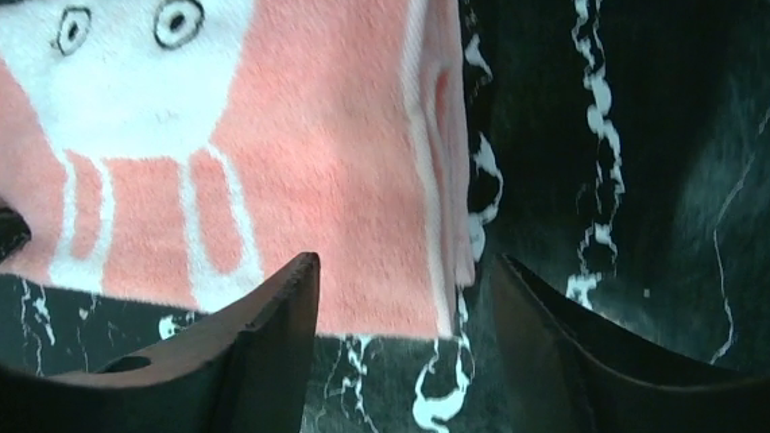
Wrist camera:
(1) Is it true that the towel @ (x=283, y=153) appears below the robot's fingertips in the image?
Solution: No
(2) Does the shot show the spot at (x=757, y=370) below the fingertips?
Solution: Yes
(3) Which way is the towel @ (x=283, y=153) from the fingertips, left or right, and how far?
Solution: Left: 0.039 metres
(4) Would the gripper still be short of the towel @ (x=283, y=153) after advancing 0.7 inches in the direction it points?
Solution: Yes
